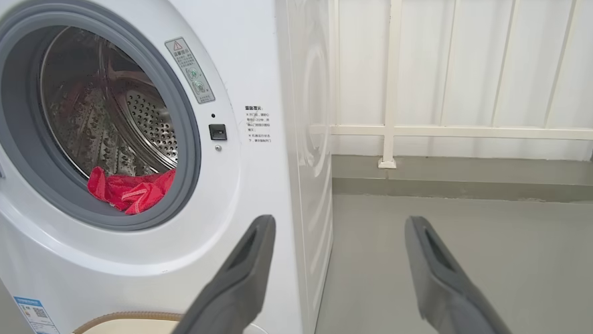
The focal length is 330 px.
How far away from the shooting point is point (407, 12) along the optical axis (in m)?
1.297

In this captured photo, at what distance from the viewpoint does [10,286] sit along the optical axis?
669mm

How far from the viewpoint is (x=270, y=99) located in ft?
1.372

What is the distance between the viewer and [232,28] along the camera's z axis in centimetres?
39.9

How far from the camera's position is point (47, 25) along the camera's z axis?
1.532 ft

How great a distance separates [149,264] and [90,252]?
0.115m

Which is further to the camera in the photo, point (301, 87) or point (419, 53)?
point (419, 53)

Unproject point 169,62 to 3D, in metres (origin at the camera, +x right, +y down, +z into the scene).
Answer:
(-0.161, -0.132, 0.450)

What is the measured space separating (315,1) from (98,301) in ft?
2.231

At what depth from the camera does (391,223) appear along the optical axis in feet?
3.646

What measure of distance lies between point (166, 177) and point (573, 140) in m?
1.610

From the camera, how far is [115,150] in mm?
879

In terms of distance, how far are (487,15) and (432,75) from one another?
0.931 feet

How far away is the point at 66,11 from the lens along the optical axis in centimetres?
45.5

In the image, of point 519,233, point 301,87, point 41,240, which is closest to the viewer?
point 301,87

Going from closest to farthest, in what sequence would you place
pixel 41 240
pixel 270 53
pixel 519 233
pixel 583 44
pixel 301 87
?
pixel 270 53 < pixel 301 87 < pixel 41 240 < pixel 519 233 < pixel 583 44

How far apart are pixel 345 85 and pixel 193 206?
42.03 inches

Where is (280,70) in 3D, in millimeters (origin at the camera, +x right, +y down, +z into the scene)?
(-19, -114, 408)

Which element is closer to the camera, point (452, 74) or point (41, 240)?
point (41, 240)

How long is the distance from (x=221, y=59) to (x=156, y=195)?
280 millimetres

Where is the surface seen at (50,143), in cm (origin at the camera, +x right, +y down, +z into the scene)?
(-43.5, -4.0, 62.2)

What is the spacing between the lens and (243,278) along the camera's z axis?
0.272ft

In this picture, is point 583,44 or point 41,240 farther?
point 583,44
